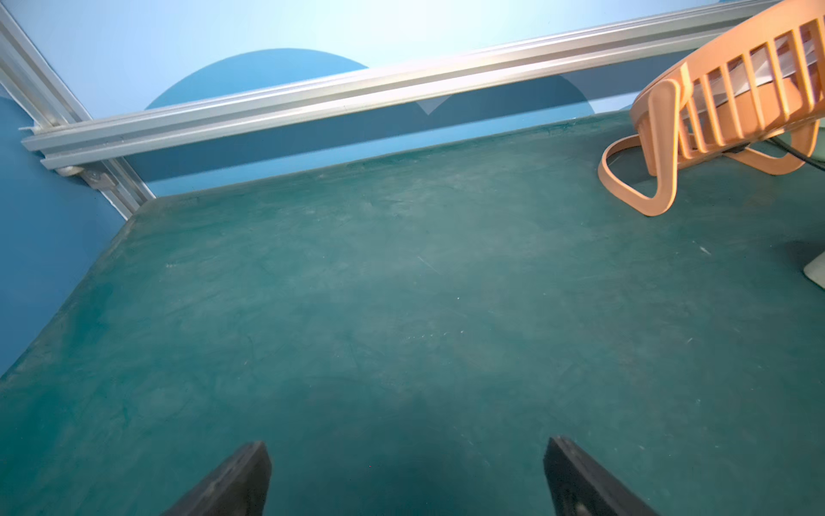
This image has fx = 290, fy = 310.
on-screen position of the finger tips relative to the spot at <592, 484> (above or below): above
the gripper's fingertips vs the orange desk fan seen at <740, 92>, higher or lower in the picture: lower
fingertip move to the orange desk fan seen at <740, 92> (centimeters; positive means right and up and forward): (22.4, 9.9, 16.1)
